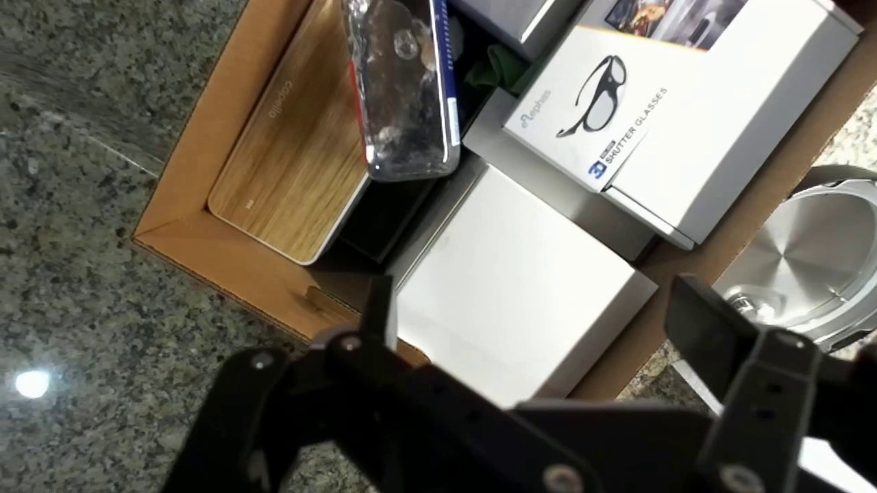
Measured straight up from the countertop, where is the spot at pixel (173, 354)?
About 0 millimetres.
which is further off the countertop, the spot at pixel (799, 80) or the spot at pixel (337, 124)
The spot at pixel (799, 80).
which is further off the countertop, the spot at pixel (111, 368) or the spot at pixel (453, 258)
The spot at pixel (453, 258).
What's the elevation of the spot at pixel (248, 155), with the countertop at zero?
About 63 millimetres.
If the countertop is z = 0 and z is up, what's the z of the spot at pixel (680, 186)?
About 122 millimetres.
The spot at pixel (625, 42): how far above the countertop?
About 125 millimetres.
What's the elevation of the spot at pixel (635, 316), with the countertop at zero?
About 111 millimetres.
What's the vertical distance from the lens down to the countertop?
About 439 millimetres.
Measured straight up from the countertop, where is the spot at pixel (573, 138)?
About 120 millimetres.
